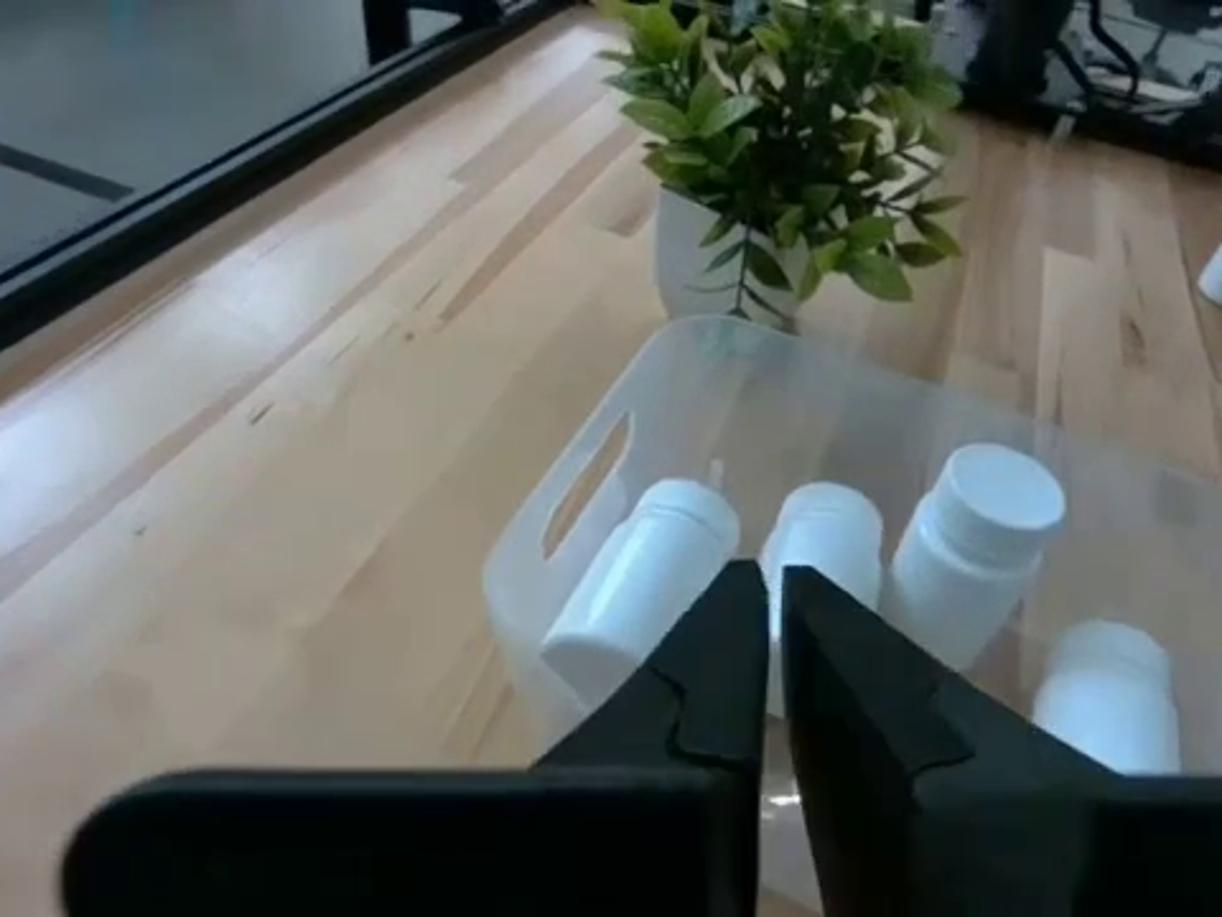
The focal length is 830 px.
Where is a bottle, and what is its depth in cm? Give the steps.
Location: (968, 556)
Opposite edges: (914, 510), (1027, 588)
Size in the image = √((1027 - 914)² + (588 - 510)²) = 137 px
True size ≈ 4.3 cm
Distance from the camera = focal length · true size / size in the image = 830 · 4.3 / 137 = 26.1 cm
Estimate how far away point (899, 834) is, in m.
0.060
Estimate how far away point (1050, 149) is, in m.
0.612
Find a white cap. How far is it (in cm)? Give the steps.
Location: (996, 492)
Opposite edges: (939, 477), (1048, 531)
Size in the image = √((1048 - 939)² + (531 - 477)²) = 122 px
True size ≈ 3.5 cm
Distance from the camera = focal length · true size / size in the image = 830 · 3.5 / 122 = 23.8 cm
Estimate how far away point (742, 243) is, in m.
0.328
